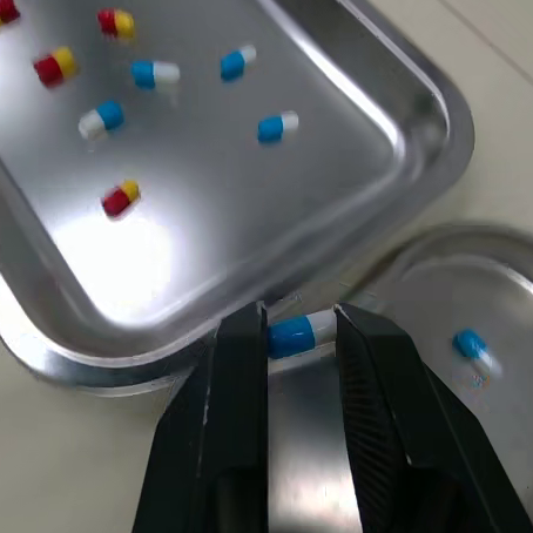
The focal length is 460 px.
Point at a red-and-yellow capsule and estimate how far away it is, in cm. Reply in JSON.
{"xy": [116, 22], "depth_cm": 23.2}
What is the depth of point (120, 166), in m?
0.21
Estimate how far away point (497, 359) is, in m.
0.19
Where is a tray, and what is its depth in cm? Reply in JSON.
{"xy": [103, 304], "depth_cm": 18.4}
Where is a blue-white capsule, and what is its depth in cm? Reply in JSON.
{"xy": [272, 128], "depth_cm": 21.9}
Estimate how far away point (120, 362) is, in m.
0.15
